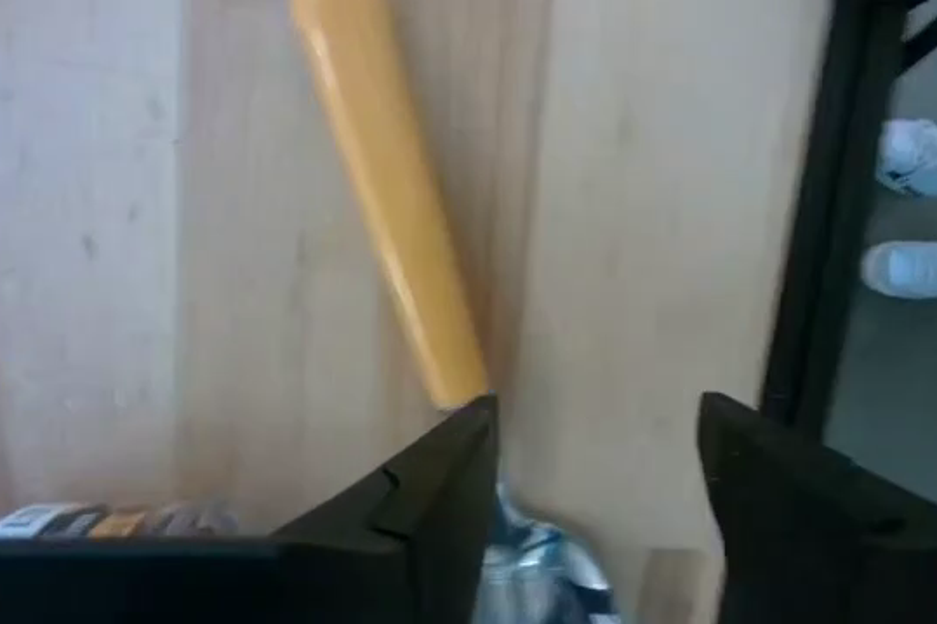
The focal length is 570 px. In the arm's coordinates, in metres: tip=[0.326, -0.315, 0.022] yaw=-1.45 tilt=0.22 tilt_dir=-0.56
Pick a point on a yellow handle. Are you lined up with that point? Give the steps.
Yellow handle: at (414, 277)
Going straight down, the gripper lands at: (573, 375)
Offset right in the image ≈ -0.036 m
Offset up in the image ≈ 0.026 m
Image right, in the arm's axes = (cos(yaw), sin(yaw)) = (cos(-1.45), sin(-1.45)) = (0.121, -0.993)
Image up, in the arm's axes = (-sin(yaw), cos(yaw)) = (0.993, 0.121)
Move = offset right · image right + offset up · image up = -0.036 · (0.121, -0.993) + 0.026 · (0.993, 0.121) = (0.021, 0.039) m
Goal = tip + move = (0.326, -0.315) + (0.021, 0.039) = (0.347, -0.276) m
Distance to move = √(0.021² + 0.039²) = 0.044 m
Lined up (within 0.02 m)? 0.044 ≥ 0.02, so no
